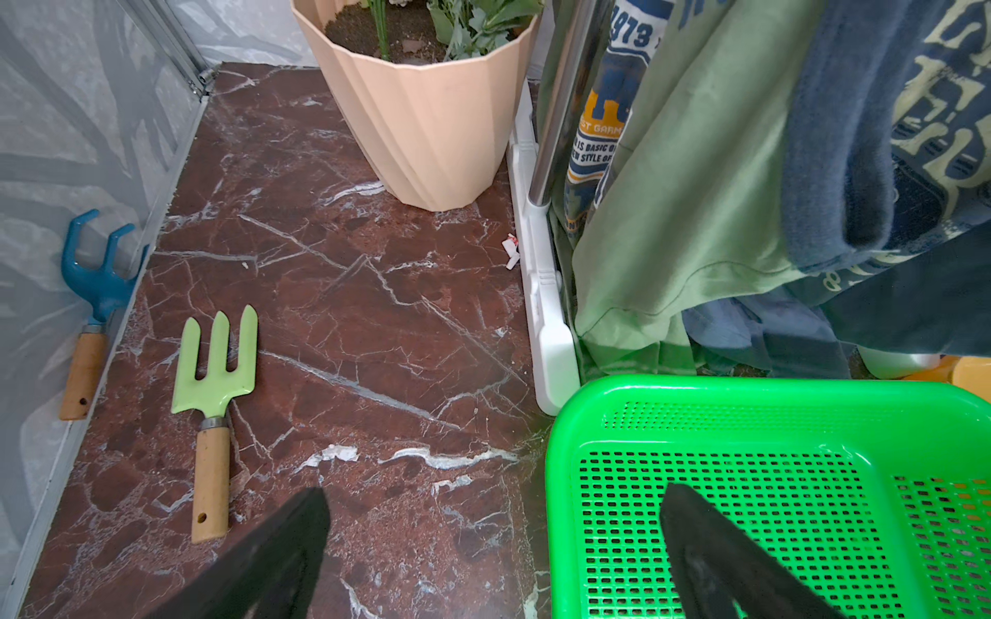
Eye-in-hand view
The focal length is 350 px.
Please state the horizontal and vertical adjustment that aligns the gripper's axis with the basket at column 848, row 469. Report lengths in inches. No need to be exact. Right: 14 in, down: 8 in.
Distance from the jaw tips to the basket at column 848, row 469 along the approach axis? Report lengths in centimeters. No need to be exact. About 17 cm.
